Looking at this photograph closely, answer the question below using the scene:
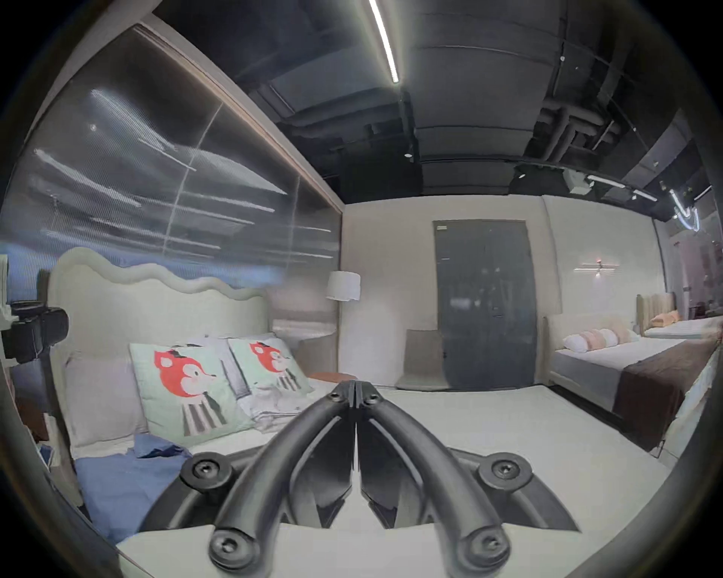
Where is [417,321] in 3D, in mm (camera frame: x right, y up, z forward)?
(736, -416, 2728)

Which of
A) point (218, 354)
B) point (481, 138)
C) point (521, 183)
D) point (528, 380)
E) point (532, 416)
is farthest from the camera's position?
point (521, 183)

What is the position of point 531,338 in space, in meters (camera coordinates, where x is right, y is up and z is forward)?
(2.262, -0.638, 2.223)

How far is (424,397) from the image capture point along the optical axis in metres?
1.074

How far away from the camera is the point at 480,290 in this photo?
253.3 cm

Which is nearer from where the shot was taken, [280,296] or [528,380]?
[280,296]

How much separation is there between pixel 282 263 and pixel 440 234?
2103 mm

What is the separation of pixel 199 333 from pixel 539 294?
3549mm

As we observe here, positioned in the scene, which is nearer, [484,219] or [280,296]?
[280,296]

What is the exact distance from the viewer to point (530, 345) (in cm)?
221.4

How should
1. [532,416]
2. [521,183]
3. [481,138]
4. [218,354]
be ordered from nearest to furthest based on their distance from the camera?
[532,416]
[218,354]
[481,138]
[521,183]

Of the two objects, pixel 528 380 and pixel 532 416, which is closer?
pixel 532 416

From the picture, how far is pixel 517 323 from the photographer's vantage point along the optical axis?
231.7cm

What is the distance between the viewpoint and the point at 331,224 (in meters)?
2.934

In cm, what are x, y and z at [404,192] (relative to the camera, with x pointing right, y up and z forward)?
(66.4, 149.6, 302.9)

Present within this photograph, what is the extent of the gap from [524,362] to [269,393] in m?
2.973

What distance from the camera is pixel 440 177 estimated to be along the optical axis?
248.7 centimetres

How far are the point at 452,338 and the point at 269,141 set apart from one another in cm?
304.7

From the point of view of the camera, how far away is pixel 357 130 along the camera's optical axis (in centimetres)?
269.7

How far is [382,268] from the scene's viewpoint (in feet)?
9.739

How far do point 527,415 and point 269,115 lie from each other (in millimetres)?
3348

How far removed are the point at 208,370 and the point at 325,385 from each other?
78.4 cm

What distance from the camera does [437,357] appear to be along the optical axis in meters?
1.859
